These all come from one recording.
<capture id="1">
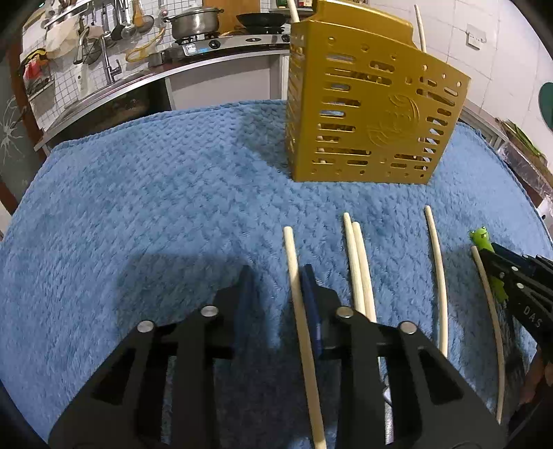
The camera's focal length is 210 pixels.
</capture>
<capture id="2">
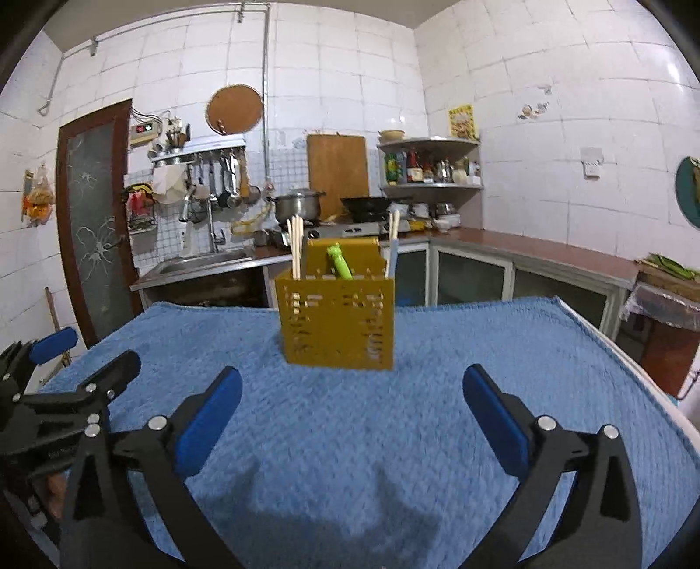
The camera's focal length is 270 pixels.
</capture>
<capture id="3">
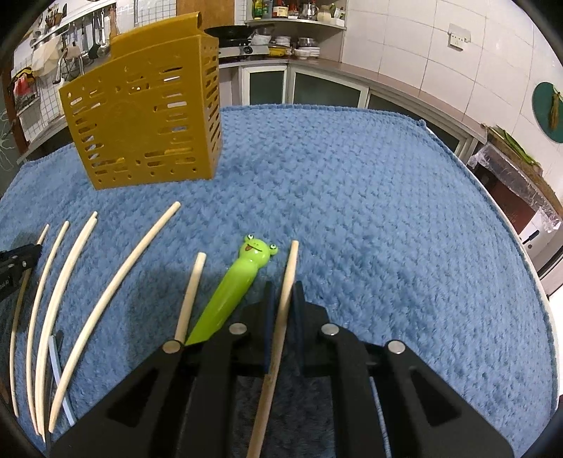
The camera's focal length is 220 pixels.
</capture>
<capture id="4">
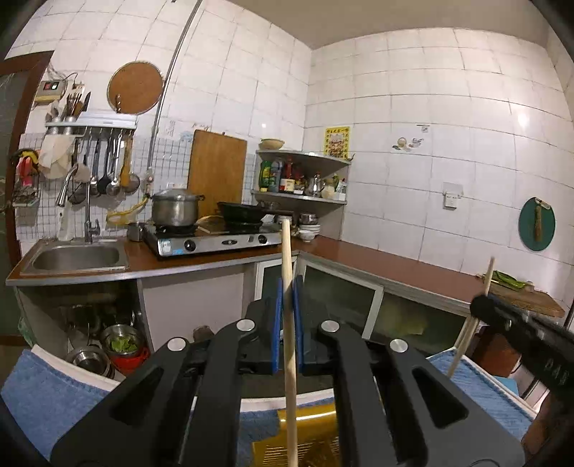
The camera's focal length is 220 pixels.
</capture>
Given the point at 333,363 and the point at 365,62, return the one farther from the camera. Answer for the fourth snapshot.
the point at 365,62
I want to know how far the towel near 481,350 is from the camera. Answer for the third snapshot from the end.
about 14.5 inches
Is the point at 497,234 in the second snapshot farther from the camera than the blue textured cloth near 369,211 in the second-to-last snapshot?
yes
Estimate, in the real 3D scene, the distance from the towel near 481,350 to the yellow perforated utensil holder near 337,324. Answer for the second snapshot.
about 8.8 inches
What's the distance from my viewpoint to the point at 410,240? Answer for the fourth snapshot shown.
about 54.1 inches
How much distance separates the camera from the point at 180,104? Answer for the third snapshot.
about 5.3 inches
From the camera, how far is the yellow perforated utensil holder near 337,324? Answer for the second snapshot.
about 13.4 inches
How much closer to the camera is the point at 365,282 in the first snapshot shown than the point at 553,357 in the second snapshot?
7.9 inches
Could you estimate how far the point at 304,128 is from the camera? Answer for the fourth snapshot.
about 78.5 inches
